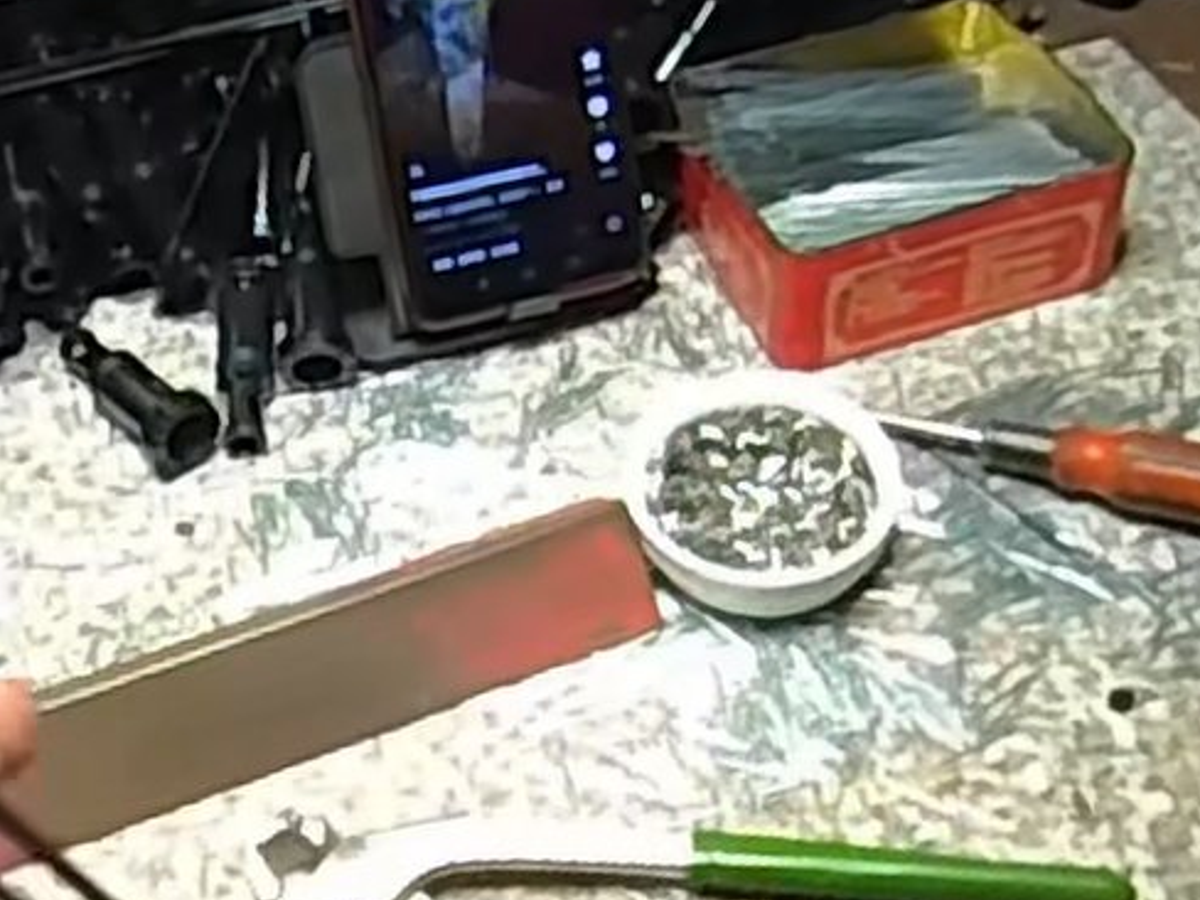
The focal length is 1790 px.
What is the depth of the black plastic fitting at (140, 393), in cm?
55.2
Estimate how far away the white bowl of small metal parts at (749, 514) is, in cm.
49.8
